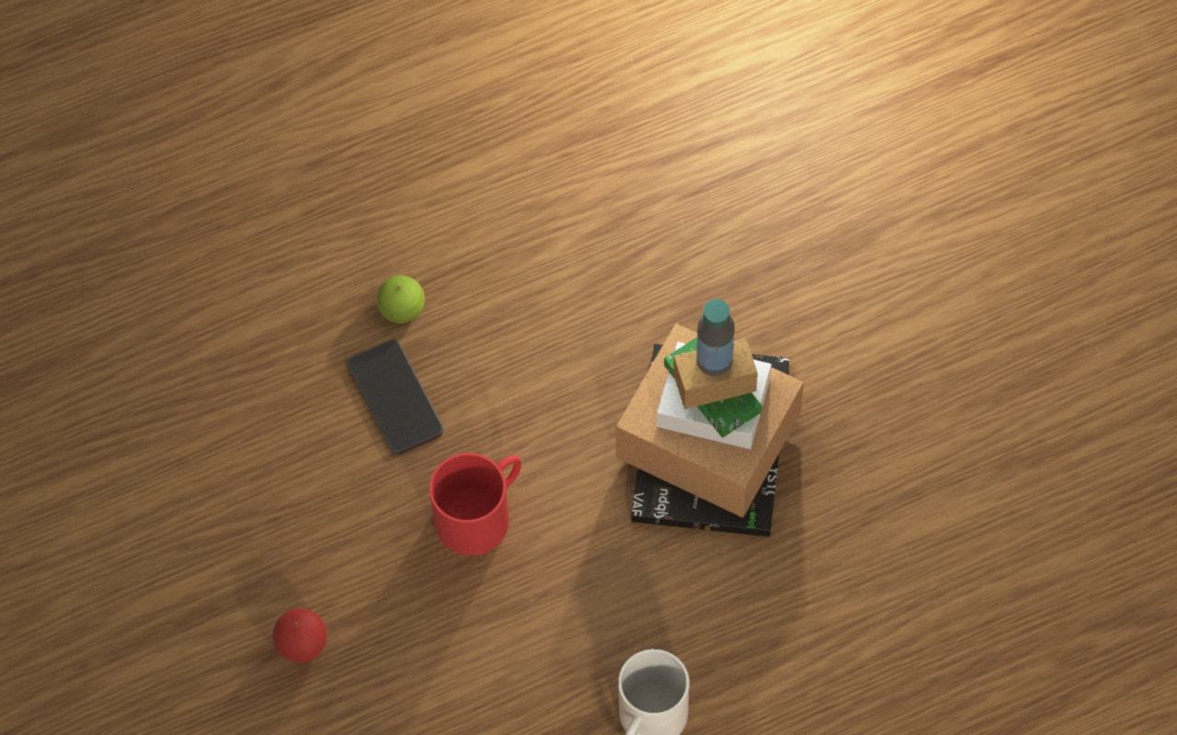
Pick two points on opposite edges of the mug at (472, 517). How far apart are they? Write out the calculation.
Actual size ≈ 12.3 cm
Edge pixels: (471, 555), (476, 454)
Size in pixels = sqrt((476 - 471)^2 + (555 - 454)^2) = 101 px
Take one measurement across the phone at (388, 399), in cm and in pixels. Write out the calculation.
Actual size ≈ 7.1 cm
Edge pixels: (369, 409), (420, 383)
Size in pixels = sqrt((420 - 369)^2 + (409 - 383)^2) = 57 px
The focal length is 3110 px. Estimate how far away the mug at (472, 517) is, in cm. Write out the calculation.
Depth = focal length * actual size / size in pixels = 3110 * 12.3 / 101 = 378.7 cm
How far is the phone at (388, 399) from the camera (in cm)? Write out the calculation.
Depth = focal length * actual size / size in pixels = 3110 * 7.1 / 57 = 387.4 cm
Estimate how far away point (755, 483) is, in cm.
373.9
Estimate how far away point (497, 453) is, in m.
3.831
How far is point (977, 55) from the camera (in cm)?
407.5
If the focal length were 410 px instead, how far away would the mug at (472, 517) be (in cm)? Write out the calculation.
Depth = focal length * actual size / size in pixels = 410 * 12.3 / 101 = 49.9 cm
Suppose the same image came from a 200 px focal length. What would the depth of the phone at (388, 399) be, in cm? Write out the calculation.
Depth = focal length * actual size / size in pixels = 200 * 7.1 / 57 = 24.9 cm
